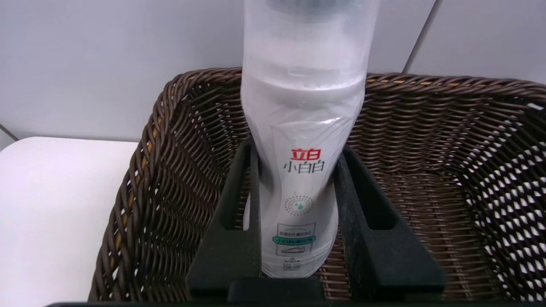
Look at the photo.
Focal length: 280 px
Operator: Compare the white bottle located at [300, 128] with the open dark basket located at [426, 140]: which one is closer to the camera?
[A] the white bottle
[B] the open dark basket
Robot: A
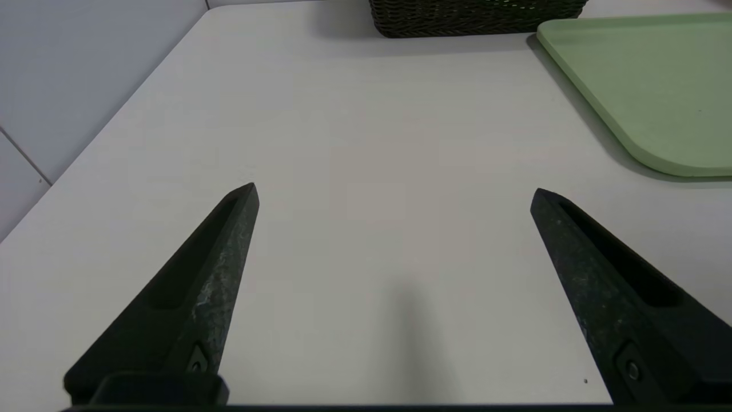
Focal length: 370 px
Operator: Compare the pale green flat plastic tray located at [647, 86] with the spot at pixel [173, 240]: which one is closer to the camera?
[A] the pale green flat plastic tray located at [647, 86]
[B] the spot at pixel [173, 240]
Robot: B
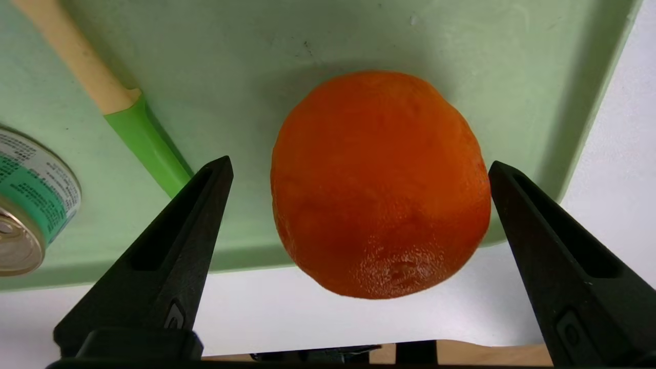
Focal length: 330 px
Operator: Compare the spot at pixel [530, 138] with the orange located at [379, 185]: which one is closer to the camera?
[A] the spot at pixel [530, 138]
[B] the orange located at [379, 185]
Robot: B
